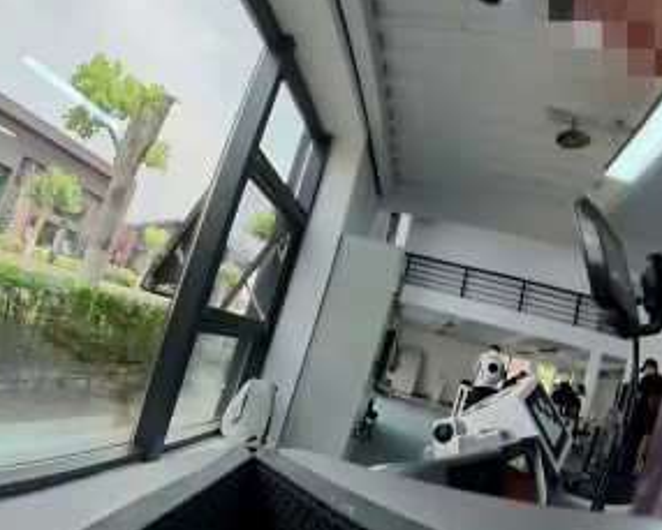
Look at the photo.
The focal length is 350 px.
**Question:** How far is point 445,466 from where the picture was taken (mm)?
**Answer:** Somewhere near 205 mm.

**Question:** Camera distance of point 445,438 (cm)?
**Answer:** 26.2 cm from the camera.

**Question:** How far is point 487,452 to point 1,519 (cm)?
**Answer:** About 102.7 cm apart.

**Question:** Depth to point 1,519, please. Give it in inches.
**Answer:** Maybe 18.5 in.

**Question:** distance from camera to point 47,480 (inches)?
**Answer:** Roughly 26.4 in from the viewpoint.

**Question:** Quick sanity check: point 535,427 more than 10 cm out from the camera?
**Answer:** Yes

